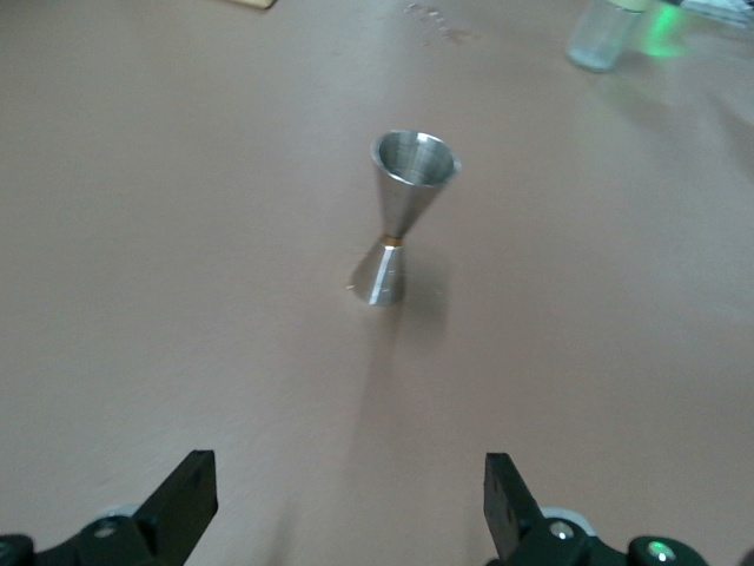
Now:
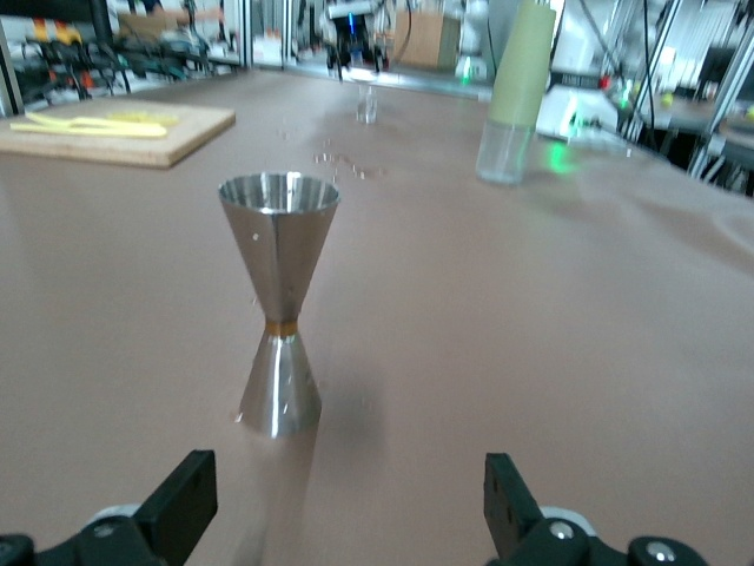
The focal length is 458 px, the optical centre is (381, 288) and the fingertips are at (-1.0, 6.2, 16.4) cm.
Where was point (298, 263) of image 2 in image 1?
[418, 210]
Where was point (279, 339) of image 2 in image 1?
[391, 247]
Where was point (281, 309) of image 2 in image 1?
[397, 231]
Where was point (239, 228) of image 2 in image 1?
[383, 183]
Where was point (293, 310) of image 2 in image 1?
[405, 232]
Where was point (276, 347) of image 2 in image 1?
[387, 251]
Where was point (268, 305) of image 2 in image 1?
[388, 227]
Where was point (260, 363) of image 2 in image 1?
[373, 257]
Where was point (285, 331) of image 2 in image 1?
[396, 243]
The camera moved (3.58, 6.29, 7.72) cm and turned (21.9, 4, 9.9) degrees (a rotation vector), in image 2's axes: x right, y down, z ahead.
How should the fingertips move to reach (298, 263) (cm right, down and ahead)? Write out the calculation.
Same point in image 1: (418, 210)
Lens distortion: small
With the camera's turn undone = (418, 210) rotated by (-21.9, -4, -9.9) degrees = (387, 384)
Parallax in y = 384 - 263 = 121 px
Pixels from centre = 384 - 288 = 96 px
Depth = (focal length × move down - pixels from centre × move ahead) / parallax = (458 × 6.29 - 96 × 7.72) / 121 = (2880.82 - 741.12) / 121 = 2139.7 / 121 = 17.7 cm
Right of the camera = (x - centre x) × depth / focal length = (298 - 381) × 17.7 / 458 = -3.2 cm
Down from the camera = (y - centre y) × depth / focal length = (263 - 288) × 17.7 / 458 = -1.0 cm
From the fingertips = (right, down, depth) - fingertips = (-3.2, -1.0, 17.7) - (-1.0, 6.2, 16.4) = (-2.2, -7.2, 1.3) cm
Between the fingers? no
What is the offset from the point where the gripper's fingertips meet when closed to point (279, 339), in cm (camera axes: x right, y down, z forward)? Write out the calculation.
Same point in image 1: (391, 247)
Lens distortion: small
With the camera's turn undone = (391, 247) rotated by (-21.9, -4, -9.9) degrees = (367, 427)
Parallax in x = 367 - 279 = 88 px
Pixels from centre = 367 - 381 = -14 px
Depth = (focal length × move right - pixels from centre × move ahead) / parallax = (458 × 3.58 - (-14) × 7.72) / 88 = (1639.64 - (-108.08)) / 88 = 1747.72 / 88 = 19.9 cm
Right of the camera = (x - centre x) × depth / focal length = (279 - 381) × 19.9 / 458 = -4.4 cm
Down from the camera = (y - centre y) × depth / focal length = (339 - 288) × 19.9 / 458 = 2.2 cm
From the fingertips = (right, down, depth) - fingertips = (-4.4, 2.2, 19.9) - (-1.0, 6.2, 16.4) = (-3.4, -4.0, 3.5) cm
Between the fingers? no
